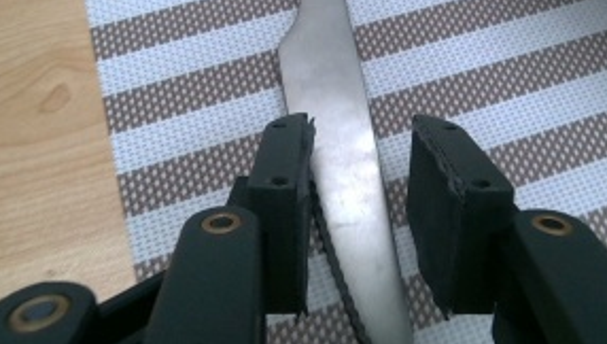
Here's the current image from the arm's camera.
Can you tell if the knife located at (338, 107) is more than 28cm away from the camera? No.
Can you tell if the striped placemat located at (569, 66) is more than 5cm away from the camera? Yes.
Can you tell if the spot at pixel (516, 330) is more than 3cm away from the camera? Yes.
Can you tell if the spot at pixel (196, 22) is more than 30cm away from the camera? No.
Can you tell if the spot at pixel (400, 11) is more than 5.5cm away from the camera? Yes.
